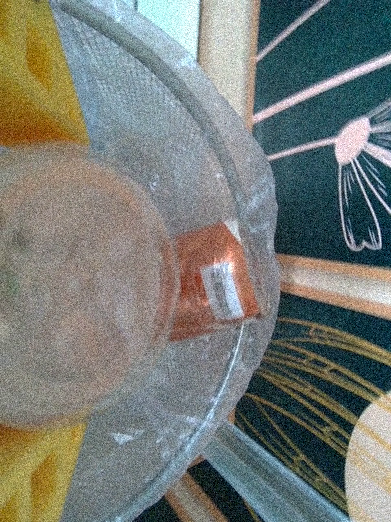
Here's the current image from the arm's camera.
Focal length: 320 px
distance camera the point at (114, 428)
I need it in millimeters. In camera coordinates, the point at (114, 428) has a depth of 197 millimetres.
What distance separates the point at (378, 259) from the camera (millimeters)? The point at (378, 259) lies at roughly 284 millimetres from the camera.
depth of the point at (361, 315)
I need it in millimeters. The point at (361, 315) is at a depth of 298 millimetres.
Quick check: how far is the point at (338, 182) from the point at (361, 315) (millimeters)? Taking depth into account, the point at (338, 182) and the point at (361, 315) are 128 millimetres apart.
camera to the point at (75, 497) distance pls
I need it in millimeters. The point at (75, 497) has a depth from the camera of 172 millimetres.
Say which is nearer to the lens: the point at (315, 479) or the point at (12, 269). Of the point at (315, 479) and the point at (12, 269), the lower depth value goes to the point at (12, 269).
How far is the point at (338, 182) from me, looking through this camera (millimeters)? The point at (338, 182) is at a depth of 311 millimetres.
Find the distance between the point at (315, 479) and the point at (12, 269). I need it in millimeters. Between the point at (315, 479) and the point at (12, 269), the distance is 403 millimetres.
